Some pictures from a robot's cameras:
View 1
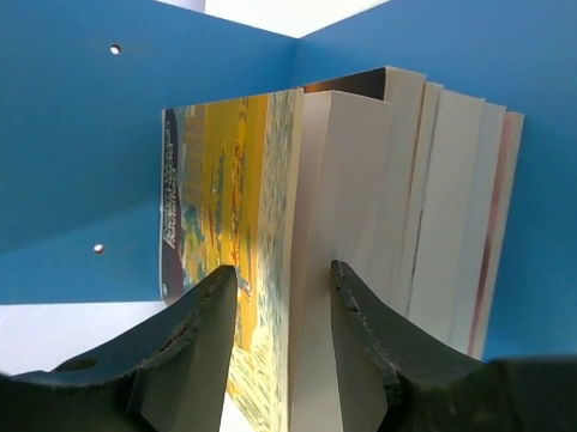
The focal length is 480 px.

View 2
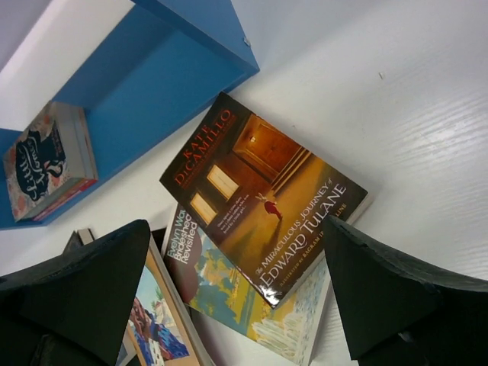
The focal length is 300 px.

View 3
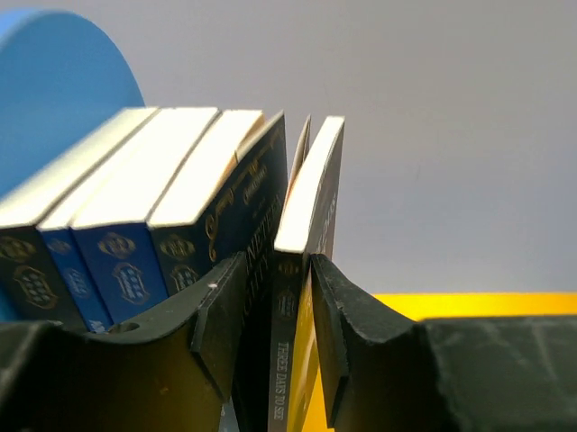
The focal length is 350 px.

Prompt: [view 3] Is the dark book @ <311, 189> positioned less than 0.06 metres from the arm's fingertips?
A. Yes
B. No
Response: A.

